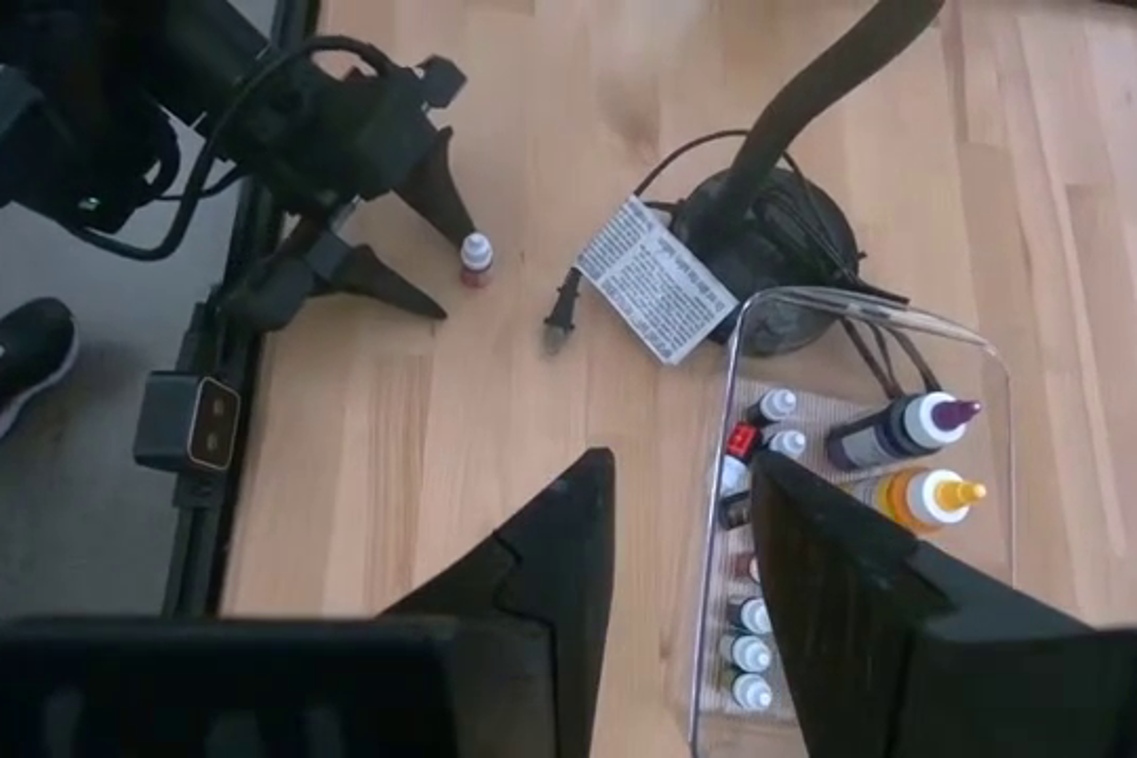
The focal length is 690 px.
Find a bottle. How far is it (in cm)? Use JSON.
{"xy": [904, 432], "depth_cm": 36.6}
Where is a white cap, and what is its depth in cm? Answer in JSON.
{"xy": [479, 251], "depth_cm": 41.0}
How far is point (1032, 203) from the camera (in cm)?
53.0
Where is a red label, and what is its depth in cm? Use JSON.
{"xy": [744, 434], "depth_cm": 41.7}
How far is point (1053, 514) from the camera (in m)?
0.462
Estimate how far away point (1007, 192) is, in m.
0.528
